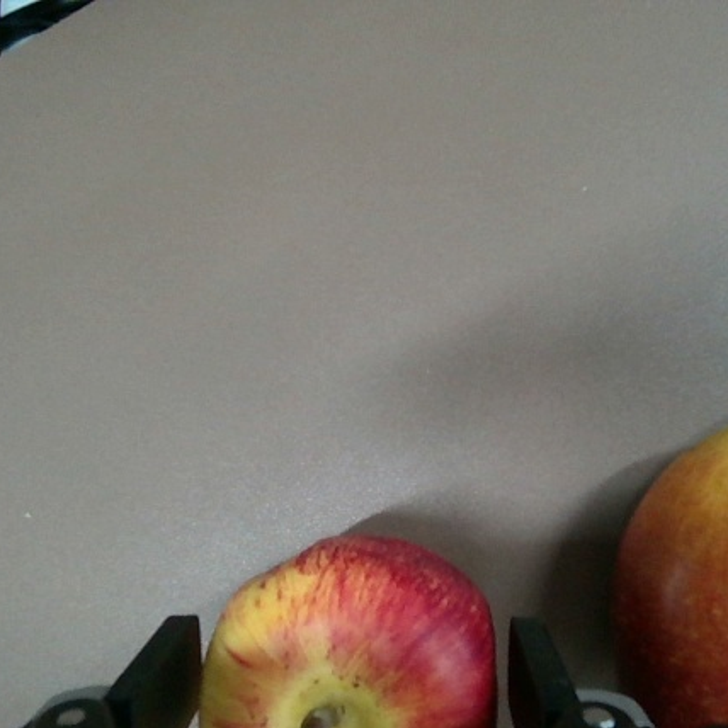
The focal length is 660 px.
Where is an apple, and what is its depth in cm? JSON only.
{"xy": [356, 698], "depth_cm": 13.0}
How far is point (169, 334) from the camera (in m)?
0.207
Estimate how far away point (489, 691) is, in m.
0.135
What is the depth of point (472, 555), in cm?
18.8
